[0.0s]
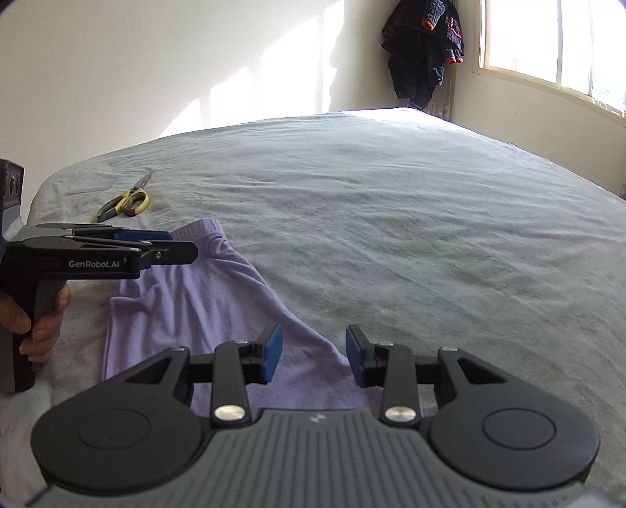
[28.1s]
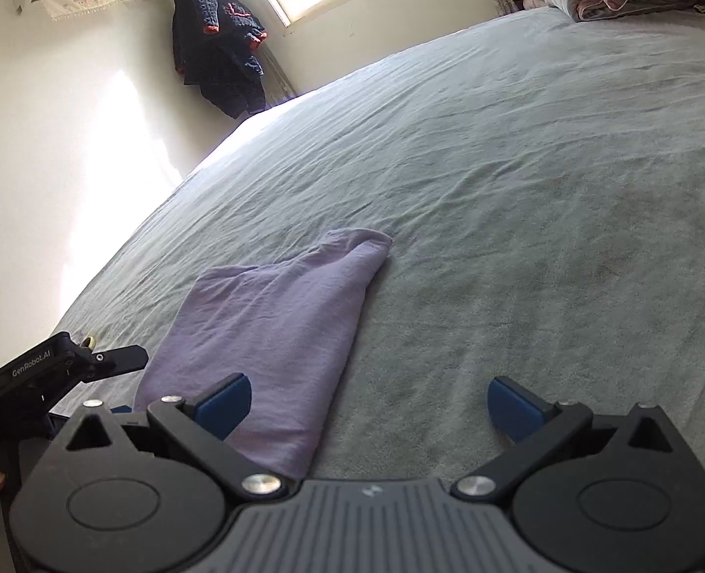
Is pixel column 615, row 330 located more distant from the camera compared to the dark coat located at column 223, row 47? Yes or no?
no
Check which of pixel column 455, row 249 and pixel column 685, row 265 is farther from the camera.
pixel column 455, row 249
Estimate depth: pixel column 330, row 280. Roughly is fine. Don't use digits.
twenty-four centimetres
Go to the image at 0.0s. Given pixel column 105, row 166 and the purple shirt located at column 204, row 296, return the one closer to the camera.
the purple shirt located at column 204, row 296
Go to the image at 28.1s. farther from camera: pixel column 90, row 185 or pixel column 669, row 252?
pixel column 90, row 185
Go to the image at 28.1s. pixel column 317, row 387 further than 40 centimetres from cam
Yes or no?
no
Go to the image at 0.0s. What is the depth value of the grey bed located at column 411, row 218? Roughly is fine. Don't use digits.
thirty-seven centimetres
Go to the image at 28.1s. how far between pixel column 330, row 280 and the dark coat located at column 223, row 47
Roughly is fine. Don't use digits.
two hundred forty-six centimetres
